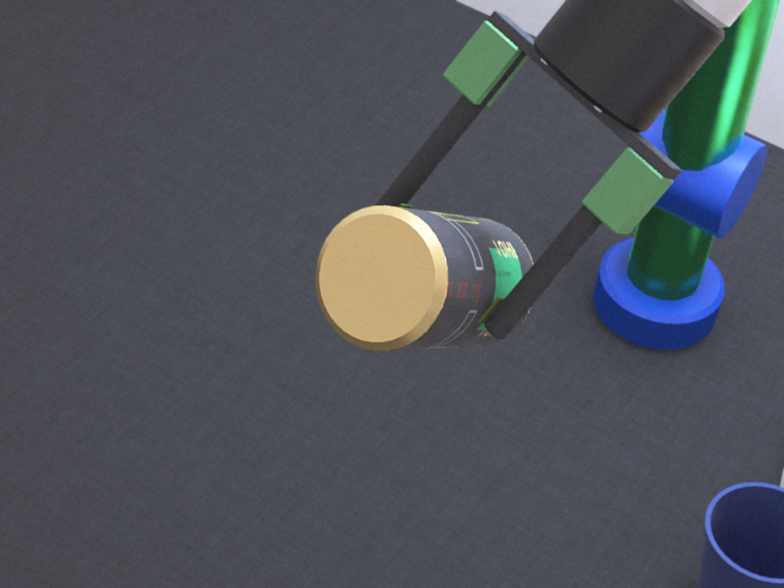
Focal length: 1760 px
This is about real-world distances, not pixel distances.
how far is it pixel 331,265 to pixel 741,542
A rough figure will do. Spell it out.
Seventeen inches
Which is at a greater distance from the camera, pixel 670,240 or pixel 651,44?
Pixel 670,240
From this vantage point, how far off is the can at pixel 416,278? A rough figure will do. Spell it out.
Thirty-one inches
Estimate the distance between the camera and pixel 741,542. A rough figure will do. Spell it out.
Forty-four inches
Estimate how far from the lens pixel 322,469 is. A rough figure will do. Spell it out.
Forty-six inches
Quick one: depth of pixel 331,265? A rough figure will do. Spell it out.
Thirty-two inches
